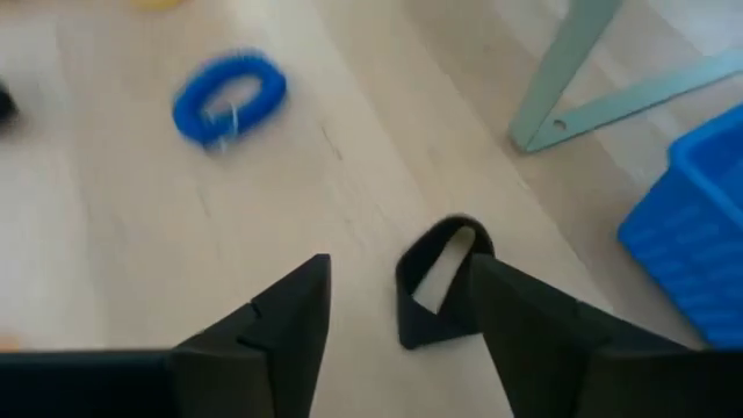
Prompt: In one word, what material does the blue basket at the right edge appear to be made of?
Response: Plastic

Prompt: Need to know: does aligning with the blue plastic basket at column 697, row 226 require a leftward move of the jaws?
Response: no

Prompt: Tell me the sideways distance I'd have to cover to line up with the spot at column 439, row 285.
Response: right 17 millimetres

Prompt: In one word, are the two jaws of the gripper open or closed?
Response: Open

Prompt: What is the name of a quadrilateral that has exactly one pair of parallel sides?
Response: A trapezoid (or trapezium)

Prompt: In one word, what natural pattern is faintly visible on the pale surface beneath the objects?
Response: Grain

